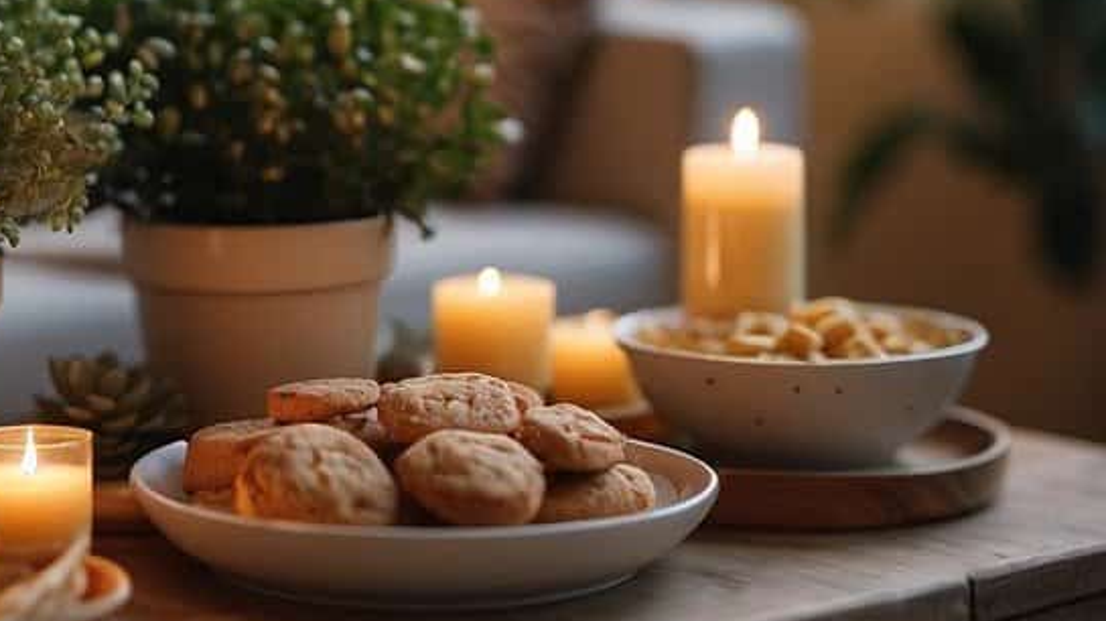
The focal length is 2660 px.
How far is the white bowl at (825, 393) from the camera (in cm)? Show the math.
Edges: (619, 344), (987, 344)
True size ≈ 25.3 cm
Size in the image = 987 - 619 = 368 px
Distance = focal length × true size / size in the image = 2660 × 25.3 / 368 = 182.9 cm
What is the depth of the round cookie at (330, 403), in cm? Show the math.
Edges: (266, 402), (380, 398)
True size ≈ 7.2 cm
Size in the image = √((380 - 266)² + (402 - 398)²) = 114 px
Distance = focal length × true size / size in the image = 2660 × 7.2 / 114 = 168.0 cm
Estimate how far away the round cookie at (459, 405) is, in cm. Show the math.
Edges: (376, 415), (525, 402)
True size ≈ 9.2 cm
Size in the image = √((525 - 376)² + (415 - 402)²) = 150 px
Distance = focal length × true size / size in the image = 2660 × 9.2 / 150 = 163.1 cm
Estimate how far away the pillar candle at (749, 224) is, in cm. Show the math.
Edges: (743, 107), (743, 313)
True size ≈ 15.2 cm
Size in the image = 313 - 107 = 206 px
Distance = focal length × true size / size in the image = 2660 × 15.2 / 206 = 196.3 cm
